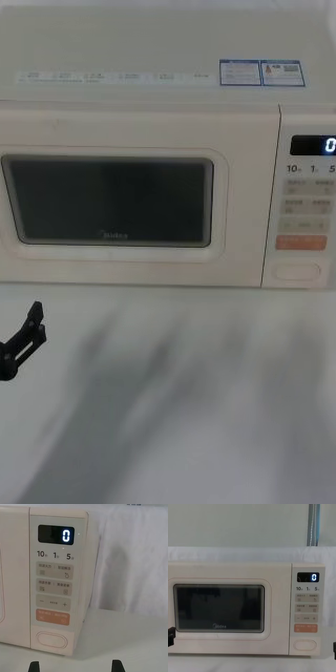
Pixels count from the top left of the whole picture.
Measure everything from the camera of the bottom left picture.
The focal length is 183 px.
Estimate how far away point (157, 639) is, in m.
0.43
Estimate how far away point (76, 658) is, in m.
0.35
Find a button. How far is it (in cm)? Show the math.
Pixel: (52, 640)
Edge pixels: (36, 636), (67, 642)
Apparent size = √((67 - 36)² + (642 - 636)²) = 32 px
Real size ≈ 5.6 cm
Depth = focal length × real size / apparent size = 183 × 5.6 / 32 = 32.0 cm
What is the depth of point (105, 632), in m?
0.44
